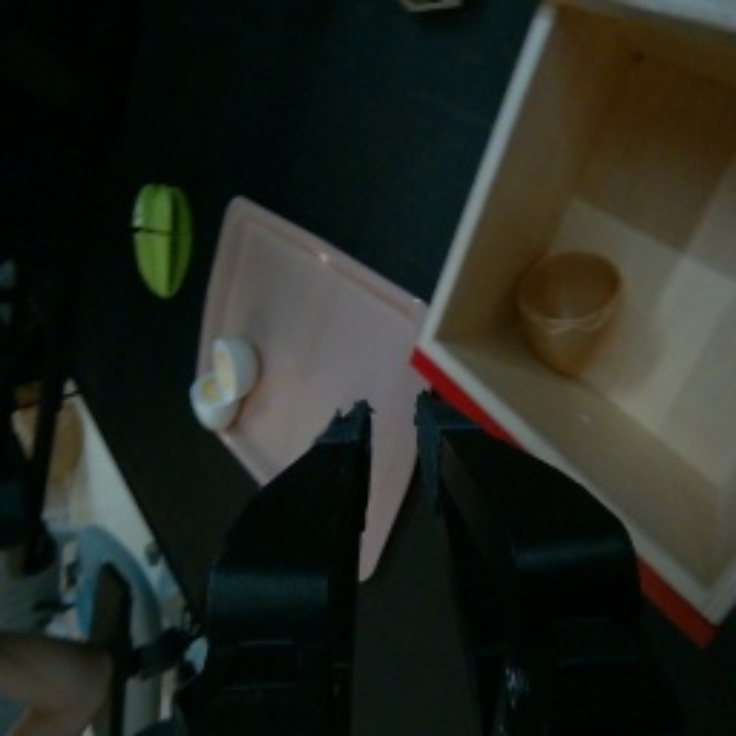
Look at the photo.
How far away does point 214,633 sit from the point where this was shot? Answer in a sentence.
Its depth is about 7.0 centimetres.

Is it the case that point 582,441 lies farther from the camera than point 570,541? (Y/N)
Y

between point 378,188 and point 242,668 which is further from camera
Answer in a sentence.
Point 378,188 lies farther out.

